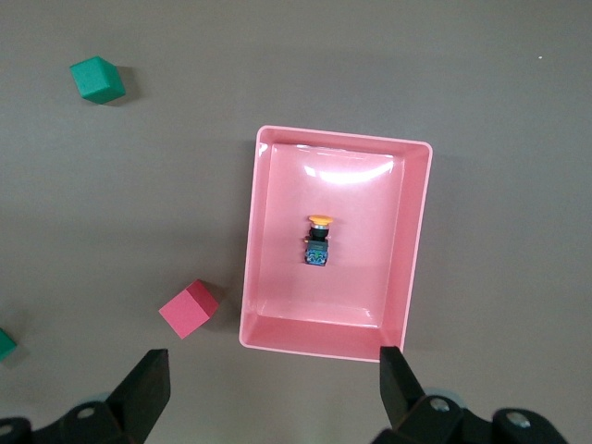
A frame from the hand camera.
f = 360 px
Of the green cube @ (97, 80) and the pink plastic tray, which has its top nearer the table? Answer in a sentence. It's the green cube.
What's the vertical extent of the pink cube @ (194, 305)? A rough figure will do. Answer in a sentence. Its top is 65mm up.
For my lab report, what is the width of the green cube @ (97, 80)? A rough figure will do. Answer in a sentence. I'd say 64mm.
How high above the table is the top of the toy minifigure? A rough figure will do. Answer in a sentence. It reaches 35mm.
